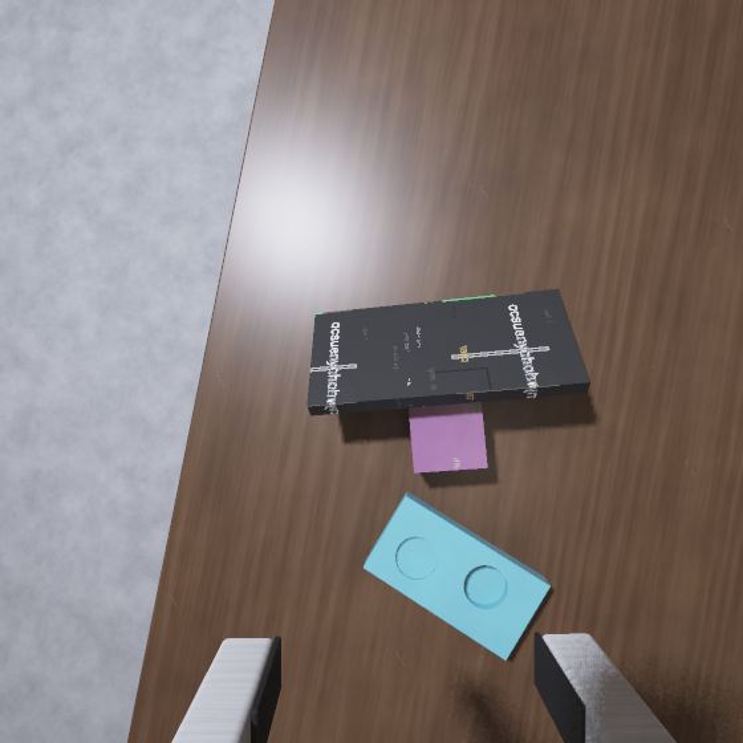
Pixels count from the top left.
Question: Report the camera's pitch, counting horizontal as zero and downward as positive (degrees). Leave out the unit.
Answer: 83

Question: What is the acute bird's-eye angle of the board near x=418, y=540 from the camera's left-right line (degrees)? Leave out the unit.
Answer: 31

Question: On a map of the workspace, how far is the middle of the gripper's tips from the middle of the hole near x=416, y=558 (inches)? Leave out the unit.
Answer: 1.2

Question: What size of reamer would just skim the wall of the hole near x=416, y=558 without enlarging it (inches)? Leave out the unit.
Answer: 1.1

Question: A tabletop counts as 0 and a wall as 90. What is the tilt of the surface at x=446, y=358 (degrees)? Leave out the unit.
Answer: 36

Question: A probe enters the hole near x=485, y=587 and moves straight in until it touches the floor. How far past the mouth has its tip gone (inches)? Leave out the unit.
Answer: 0.3

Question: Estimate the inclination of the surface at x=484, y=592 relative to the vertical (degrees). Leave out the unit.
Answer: 90

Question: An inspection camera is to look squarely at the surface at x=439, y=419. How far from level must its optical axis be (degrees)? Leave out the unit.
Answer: 90

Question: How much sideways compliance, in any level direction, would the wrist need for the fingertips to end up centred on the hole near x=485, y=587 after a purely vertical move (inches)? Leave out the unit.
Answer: 2.5

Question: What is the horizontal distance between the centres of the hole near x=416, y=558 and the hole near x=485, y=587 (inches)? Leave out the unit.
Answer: 1.8

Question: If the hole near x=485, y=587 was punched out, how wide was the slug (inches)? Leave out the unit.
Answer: 1.1

